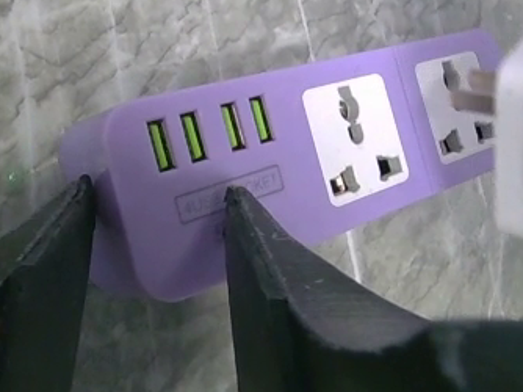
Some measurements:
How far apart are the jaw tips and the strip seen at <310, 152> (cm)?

5

